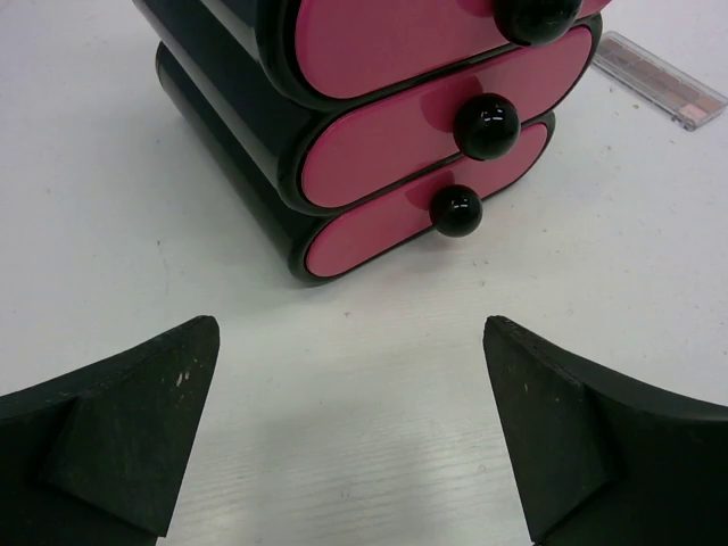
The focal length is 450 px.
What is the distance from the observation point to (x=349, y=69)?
0.487 ft

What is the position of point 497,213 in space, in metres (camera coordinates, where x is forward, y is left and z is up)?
(0.299, -0.088, 0.044)

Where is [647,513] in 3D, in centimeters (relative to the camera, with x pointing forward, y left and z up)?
(6.7, -4.3, -3.6)

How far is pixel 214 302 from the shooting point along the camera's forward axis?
248 mm

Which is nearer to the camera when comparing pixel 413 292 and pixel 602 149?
pixel 413 292

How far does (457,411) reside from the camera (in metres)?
0.223

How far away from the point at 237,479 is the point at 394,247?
152mm

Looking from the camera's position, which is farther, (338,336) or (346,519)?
(338,336)

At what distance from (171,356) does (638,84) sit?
451 mm

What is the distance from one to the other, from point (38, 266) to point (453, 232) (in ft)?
0.784

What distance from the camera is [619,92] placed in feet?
1.277

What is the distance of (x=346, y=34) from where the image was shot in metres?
0.138

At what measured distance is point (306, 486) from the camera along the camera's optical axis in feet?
0.652

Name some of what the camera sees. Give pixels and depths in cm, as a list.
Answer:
- strip palette (660,80): 40.0 cm

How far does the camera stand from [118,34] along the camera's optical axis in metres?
0.386

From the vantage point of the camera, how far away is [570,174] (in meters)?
0.326

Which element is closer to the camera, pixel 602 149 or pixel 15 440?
pixel 15 440

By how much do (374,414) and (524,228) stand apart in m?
0.160
